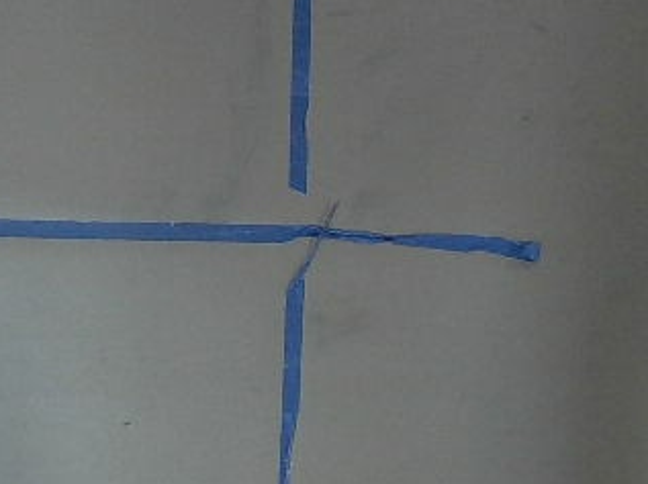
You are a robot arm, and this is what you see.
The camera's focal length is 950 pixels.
<question>Can you measure the surface at x=109, y=419 to the surface at x=518, y=221, in centimetres?</question>
<answer>About 25.6cm, straight-line.</answer>
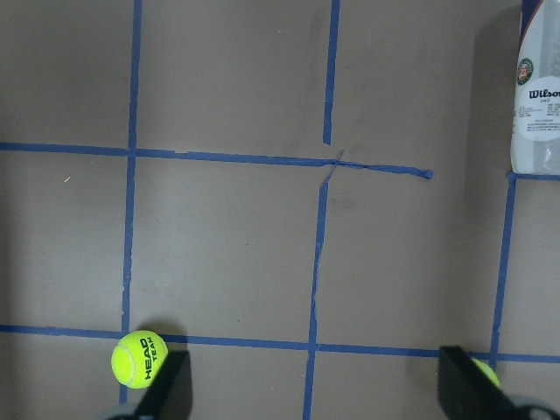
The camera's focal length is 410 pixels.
<question>Can you measure the surface at x=65, y=368 to the surface at x=403, y=330, in centimetres?</question>
<answer>About 44.9cm, straight-line.</answer>
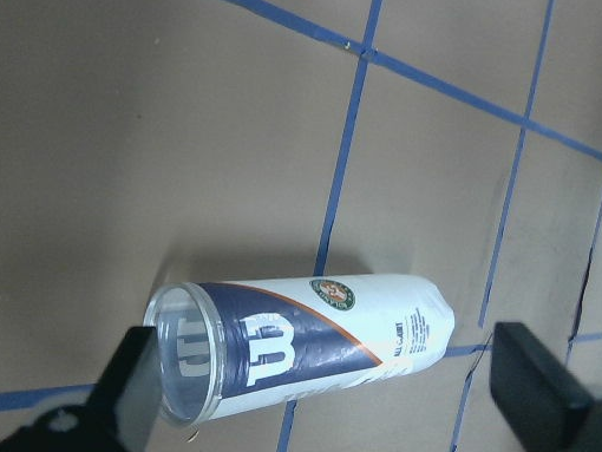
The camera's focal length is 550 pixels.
<question>Can you measure the surface at x=281, y=393 to the surface at x=495, y=95, in centimetres?</question>
<answer>About 35.3cm, straight-line.</answer>
